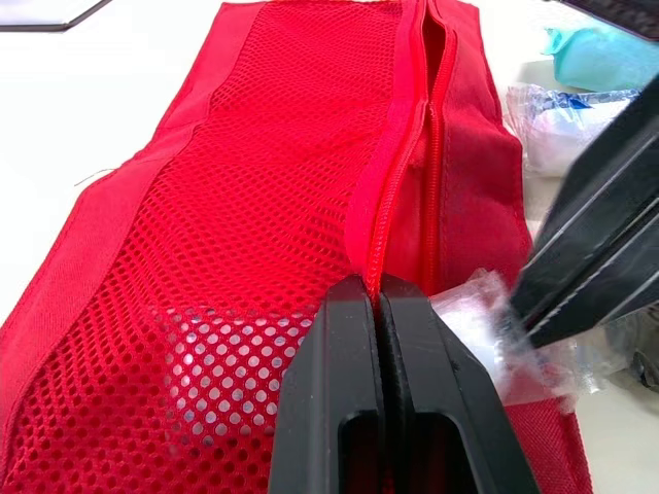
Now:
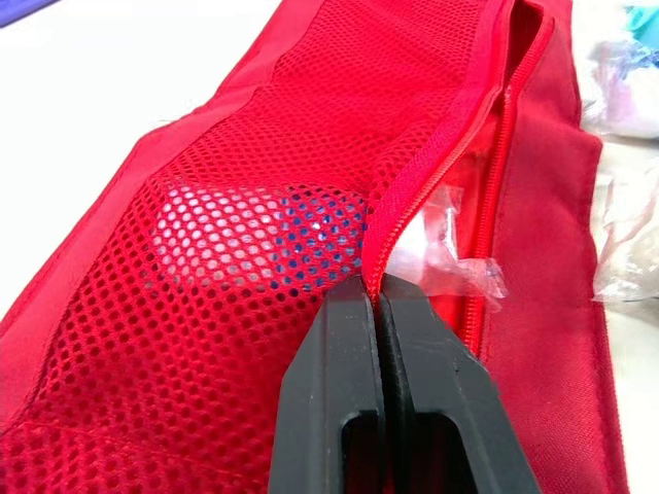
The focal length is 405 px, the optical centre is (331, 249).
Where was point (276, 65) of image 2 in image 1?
[211, 101]
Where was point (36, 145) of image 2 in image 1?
out of view
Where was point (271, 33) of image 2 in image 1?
[203, 70]
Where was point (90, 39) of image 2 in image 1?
[24, 90]
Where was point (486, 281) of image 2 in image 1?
hidden
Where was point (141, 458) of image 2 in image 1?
out of view
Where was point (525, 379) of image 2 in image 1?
hidden
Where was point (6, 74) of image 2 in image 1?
out of view
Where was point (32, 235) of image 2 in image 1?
out of view
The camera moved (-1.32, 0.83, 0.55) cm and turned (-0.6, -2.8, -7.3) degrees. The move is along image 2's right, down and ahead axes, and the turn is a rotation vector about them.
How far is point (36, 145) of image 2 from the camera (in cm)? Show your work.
Match in image 1: out of view, so can't triangulate
Estimated depth ≈ 18.7 cm
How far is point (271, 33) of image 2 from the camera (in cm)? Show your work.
Match in image 1: (203, 70)
Lens distortion: small
Corrected for the turn = (203, 70) rotated by (0.6, 2.8, 7.3) degrees = (248, 54)
Shift in x = 248 − 271 = -23 px
Pixels from centre = 248 − 331 = -83 px
Depth = (focal length × move right − pixels from centre × move ahead) / shift = (405 × (-1.32) − (-83) × 0.55) / (-23) = (-534.6 − (-45.65)) / (-23) = -488.95 / (-23) = 21.3 cm
